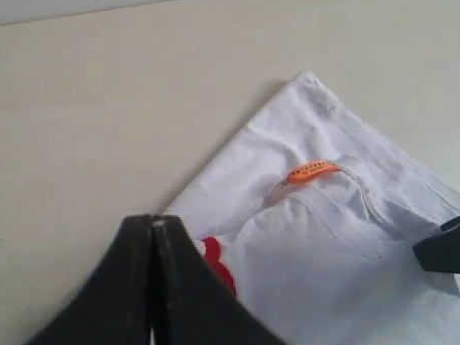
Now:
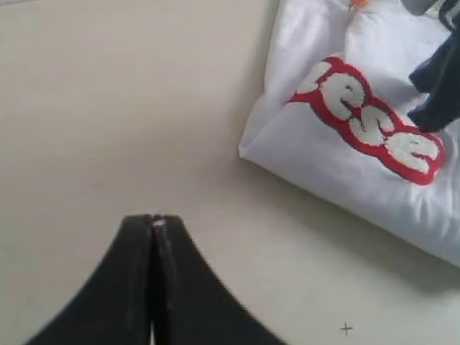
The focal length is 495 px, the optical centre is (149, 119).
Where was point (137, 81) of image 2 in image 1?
[136, 99]
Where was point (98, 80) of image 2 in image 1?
[98, 97]
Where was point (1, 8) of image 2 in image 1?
[6, 27]
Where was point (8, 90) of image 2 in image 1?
[12, 106]
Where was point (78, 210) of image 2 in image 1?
[77, 223]
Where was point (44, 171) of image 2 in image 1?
[45, 185]
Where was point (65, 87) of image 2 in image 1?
[66, 103]
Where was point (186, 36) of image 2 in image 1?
[184, 56]
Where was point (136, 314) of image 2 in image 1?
on the gripper
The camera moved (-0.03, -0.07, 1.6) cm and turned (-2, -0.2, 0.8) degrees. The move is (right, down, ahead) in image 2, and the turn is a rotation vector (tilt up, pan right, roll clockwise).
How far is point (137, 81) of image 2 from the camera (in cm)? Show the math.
In image 1: (136, 99)
Lens distortion: small
Without the rotation = (136, 99) rotated by (2, 0.2, -0.8) degrees = (137, 82)
Disparity in y = 82 - 81 = 1 px, too small to triangulate
Depth by eye ≈ 47.5 cm
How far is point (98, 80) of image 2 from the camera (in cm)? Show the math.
In image 1: (98, 97)
Lens distortion: small
Without the rotation = (98, 97) rotated by (2, 0.2, -0.8) degrees = (99, 80)
Disparity in x = 99 - 98 = 1 px, too small to triangulate
Depth by eye ≈ 47.1 cm
